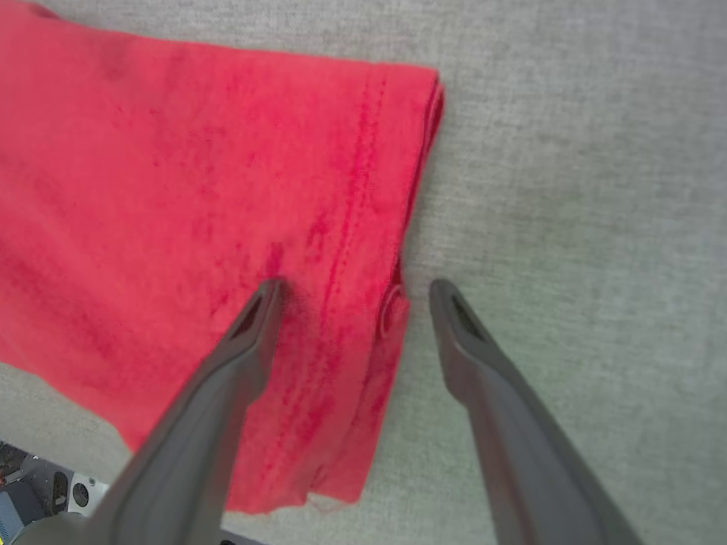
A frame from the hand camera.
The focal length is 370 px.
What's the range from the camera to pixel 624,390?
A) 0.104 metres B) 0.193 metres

A)

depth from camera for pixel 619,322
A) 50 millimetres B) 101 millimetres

B)

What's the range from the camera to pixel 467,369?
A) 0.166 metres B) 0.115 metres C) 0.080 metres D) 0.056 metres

C)

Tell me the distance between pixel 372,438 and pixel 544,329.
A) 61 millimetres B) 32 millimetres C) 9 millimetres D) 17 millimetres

A)

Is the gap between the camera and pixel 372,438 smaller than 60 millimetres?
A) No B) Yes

A)

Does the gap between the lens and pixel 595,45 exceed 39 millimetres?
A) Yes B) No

A)

